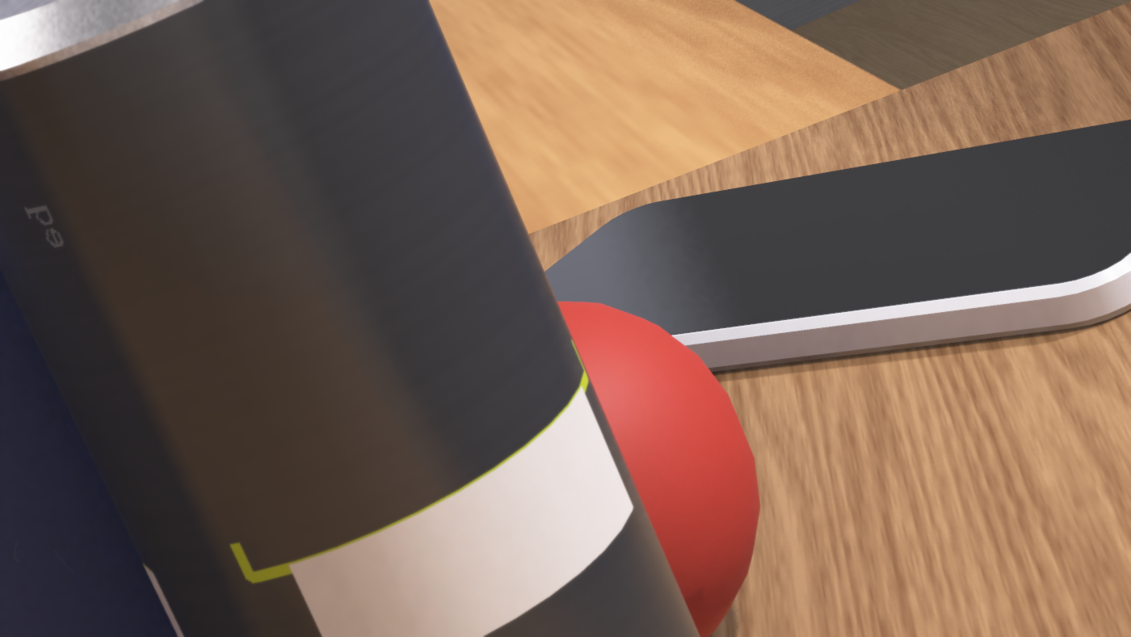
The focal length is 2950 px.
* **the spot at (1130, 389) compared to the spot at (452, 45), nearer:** spot at (1130, 389)
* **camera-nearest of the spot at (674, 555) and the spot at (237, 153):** spot at (237, 153)
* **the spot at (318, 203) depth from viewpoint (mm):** 293
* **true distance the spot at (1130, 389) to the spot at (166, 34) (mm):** 213
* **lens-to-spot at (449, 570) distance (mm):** 303
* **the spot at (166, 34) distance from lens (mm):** 285
